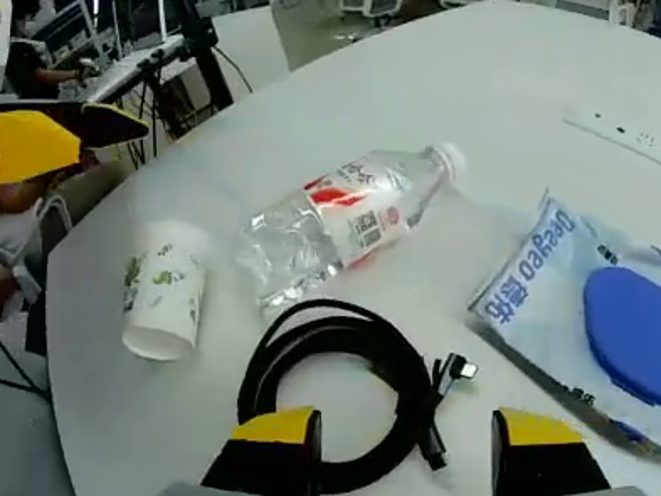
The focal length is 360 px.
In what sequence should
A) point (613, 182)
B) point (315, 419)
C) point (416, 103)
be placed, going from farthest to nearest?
1. point (416, 103)
2. point (613, 182)
3. point (315, 419)

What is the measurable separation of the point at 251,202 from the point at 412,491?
0.897 feet

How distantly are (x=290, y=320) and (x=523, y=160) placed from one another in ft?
0.757

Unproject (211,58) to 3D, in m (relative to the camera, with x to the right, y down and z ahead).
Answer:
(-0.245, -0.358, 0.588)

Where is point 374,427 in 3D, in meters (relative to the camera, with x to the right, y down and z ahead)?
(0.020, 0.094, 0.168)

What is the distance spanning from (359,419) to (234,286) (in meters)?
0.140

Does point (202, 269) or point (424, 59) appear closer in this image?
point (202, 269)

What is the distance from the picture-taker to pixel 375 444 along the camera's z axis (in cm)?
16.2

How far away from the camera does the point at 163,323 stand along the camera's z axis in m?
0.201

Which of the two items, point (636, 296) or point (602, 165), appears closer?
point (636, 296)

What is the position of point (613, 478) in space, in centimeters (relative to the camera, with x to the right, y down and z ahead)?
(13.0, 11.6, 10.4)

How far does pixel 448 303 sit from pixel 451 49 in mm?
466

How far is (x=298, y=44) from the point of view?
3.458 m

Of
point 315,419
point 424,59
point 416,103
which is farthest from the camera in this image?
point 424,59

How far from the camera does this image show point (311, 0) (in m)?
4.318

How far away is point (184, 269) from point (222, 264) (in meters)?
0.059

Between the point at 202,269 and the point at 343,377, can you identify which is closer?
the point at 343,377

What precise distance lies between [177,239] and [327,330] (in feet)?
0.408

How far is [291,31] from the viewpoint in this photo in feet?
12.971

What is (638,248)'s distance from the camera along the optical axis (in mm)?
167

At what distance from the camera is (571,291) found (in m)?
0.172

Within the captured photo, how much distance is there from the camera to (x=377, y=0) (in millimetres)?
2465

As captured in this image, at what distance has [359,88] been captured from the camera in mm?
445
